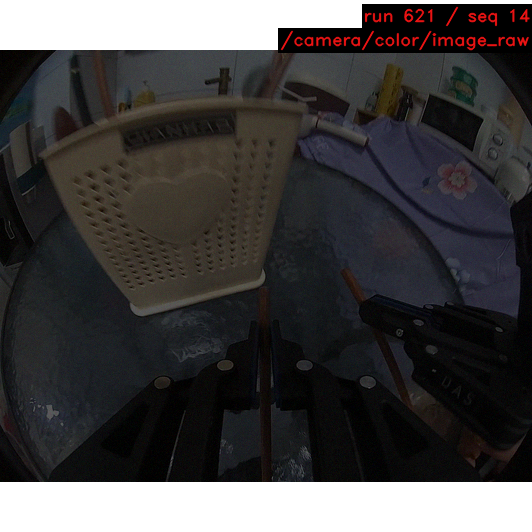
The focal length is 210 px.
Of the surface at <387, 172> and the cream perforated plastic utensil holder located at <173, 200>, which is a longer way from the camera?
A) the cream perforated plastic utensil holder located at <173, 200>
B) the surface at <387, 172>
B)

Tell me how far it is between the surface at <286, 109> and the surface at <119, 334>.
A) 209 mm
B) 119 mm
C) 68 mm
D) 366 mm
A)

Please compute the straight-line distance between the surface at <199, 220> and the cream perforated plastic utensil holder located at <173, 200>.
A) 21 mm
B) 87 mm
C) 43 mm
A)

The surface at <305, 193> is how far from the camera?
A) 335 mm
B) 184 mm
A)

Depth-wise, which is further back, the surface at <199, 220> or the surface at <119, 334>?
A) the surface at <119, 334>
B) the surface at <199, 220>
A)

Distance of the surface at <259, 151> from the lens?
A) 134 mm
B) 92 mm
B)

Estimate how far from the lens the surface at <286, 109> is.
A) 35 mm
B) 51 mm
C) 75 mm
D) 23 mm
C)

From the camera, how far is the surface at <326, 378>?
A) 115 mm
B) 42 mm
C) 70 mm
C)

